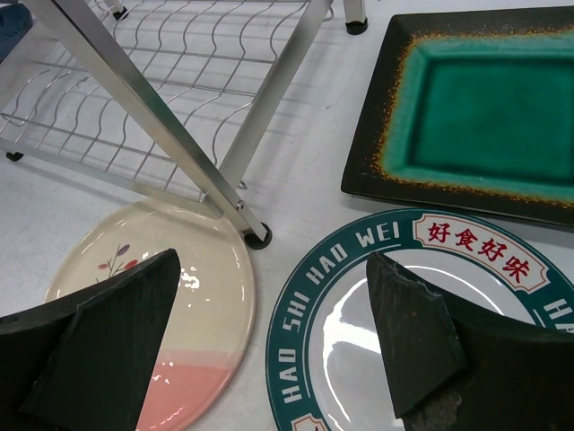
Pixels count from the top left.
**Which edge of the photo, right or left, is the teal plate at pixel (465, 126) farther from?**
Left

**Which side of the image has the teal plate at pixel (465, 126) in it, right or left?**
Right

